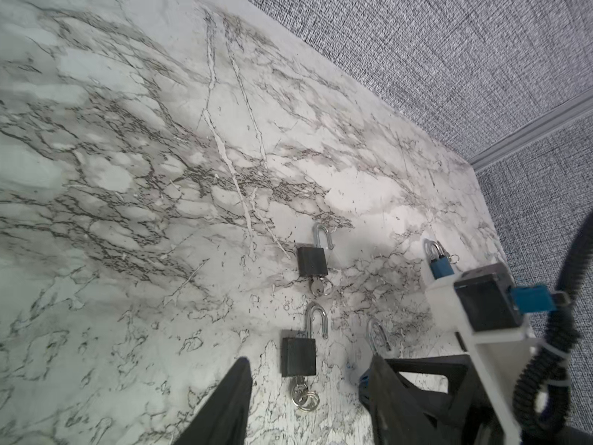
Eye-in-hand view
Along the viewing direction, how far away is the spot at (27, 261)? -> Depth: 15.6 centimeters.
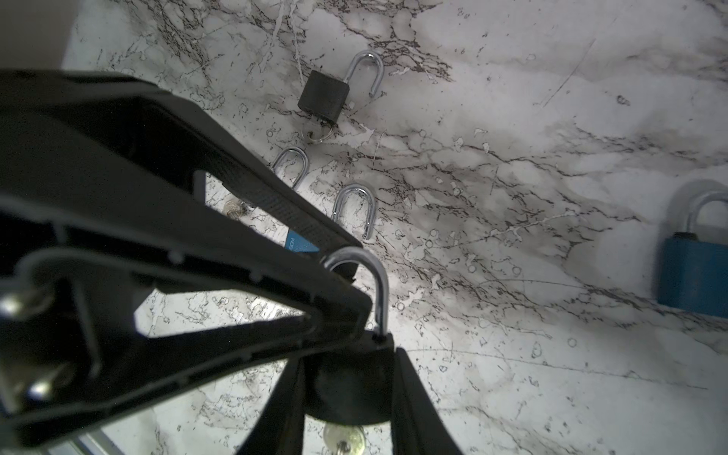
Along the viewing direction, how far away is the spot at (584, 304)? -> Depth: 16.7 centimeters.
